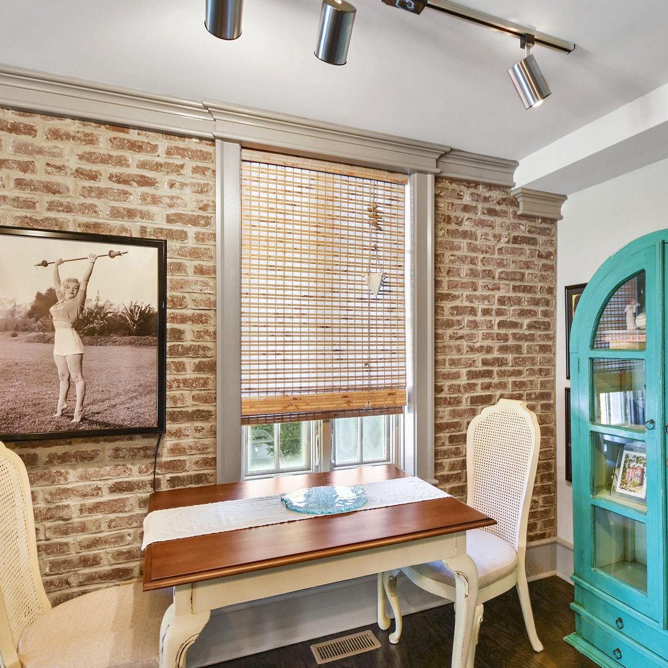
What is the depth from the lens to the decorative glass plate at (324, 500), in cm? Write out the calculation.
Edge pixels: (284, 504), (367, 496)
Real size parallel to the image plane ≈ 33.3 cm
Size in pixels = √((367 − 284)² + (504 − 496)²) = 83 px
Focal length ≈ 490 px
Depth = focal length × real size ÷ size in pixels = 490 × 33.3 ÷ 83 = 196.6 cm
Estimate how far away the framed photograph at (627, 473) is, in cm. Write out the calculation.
Edge pixels: (635, 441), (628, 496)
Real size parallel to the image plane ≈ 26.1 cm
Size in pixels = √((635 − 628)² + (496 − 441)²) = 55 px
Depth = focal length × real size ÷ size in pixels = 490 × 26.1 ÷ 55 = 232.5 cm
